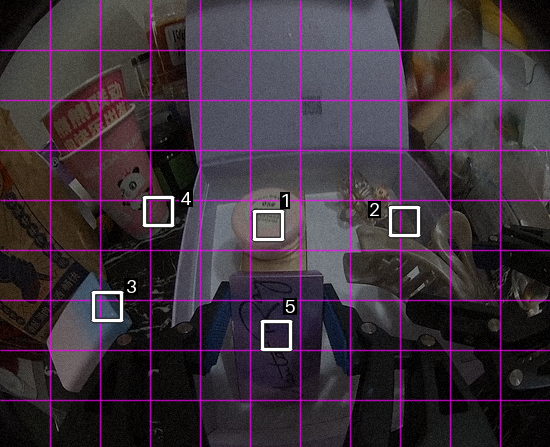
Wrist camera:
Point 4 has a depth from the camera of 0.203 meters.
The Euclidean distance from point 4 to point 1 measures 0.143 meters.
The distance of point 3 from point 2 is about 0.268 meters.
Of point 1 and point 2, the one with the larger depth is point 2.
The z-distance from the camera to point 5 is 0.104 meters.
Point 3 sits 0.130 meters from the camera.
